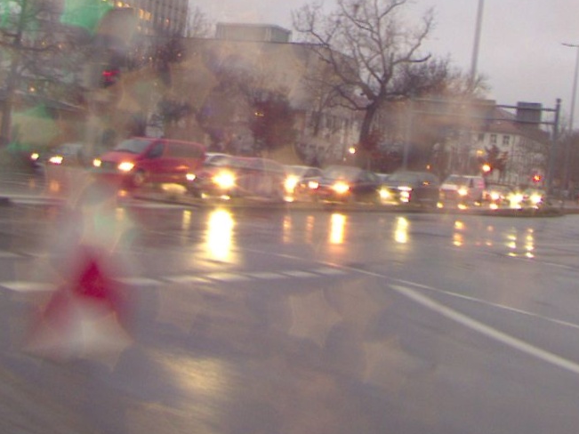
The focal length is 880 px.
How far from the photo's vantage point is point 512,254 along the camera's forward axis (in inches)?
734

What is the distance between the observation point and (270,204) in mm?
26174

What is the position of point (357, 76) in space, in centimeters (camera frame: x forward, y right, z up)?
(7920, 595, 1216)

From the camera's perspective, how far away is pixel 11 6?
1703 inches

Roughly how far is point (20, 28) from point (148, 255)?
1715 inches

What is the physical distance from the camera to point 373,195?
33689 mm

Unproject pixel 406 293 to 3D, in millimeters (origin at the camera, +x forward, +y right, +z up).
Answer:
(11246, 1433, -913)

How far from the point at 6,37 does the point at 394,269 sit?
34.6 meters

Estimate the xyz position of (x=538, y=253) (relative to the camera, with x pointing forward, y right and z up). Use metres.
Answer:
(20.51, 5.59, -0.76)

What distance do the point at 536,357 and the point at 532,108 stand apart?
5875cm

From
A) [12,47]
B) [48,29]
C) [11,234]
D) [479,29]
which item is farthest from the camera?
[12,47]

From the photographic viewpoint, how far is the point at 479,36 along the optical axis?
3990 centimetres

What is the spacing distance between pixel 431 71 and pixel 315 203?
167ft

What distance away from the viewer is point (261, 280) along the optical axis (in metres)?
10.5

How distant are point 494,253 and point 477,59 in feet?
77.1

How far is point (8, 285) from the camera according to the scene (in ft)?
26.0

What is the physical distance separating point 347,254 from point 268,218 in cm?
1110

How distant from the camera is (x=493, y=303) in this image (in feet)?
37.9

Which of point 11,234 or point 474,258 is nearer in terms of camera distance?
point 11,234

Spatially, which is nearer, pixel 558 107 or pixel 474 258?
pixel 474 258

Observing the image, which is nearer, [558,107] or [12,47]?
[12,47]

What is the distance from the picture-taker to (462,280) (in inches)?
528

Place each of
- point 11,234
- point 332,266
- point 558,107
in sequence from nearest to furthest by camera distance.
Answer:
point 11,234 → point 332,266 → point 558,107
